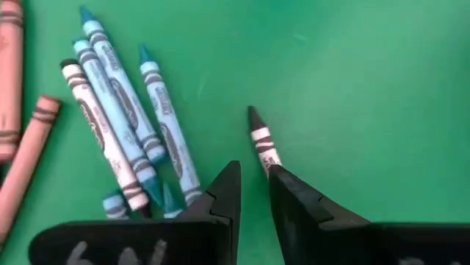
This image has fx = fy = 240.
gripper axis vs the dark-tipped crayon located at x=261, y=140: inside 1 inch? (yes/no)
yes

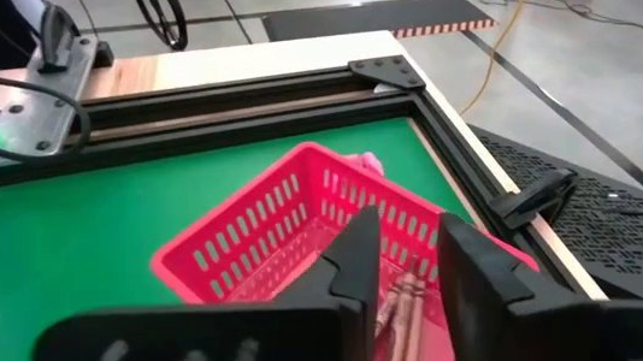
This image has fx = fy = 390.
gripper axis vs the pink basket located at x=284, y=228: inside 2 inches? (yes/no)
no

